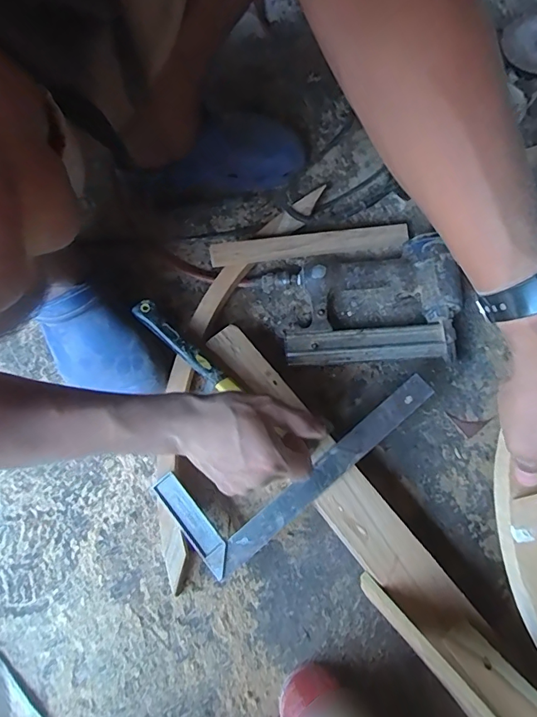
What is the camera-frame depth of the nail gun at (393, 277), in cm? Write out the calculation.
Edge pixels: (283, 333), (463, 293)
Actual size across the line of sight ≈ 23.3 cm
Size in the image = √((463 - 283)² + (333 - 293)²) = 184 px
Focal length ≈ 440 px
Depth = focal length × actual size / size in the image = 440 × 23.3 / 184 = 55.7 cm
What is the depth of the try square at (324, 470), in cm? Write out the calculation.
Edge pixels: (187, 540), (419, 375)
Actual size across the line of sight ≈ 30.9 cm
Size in the image = √((419 - 187)² + (540 - 375)²) = 285 px
Depth = focal length × actual size / size in the image = 440 × 30.9 / 285 = 47.7 cm
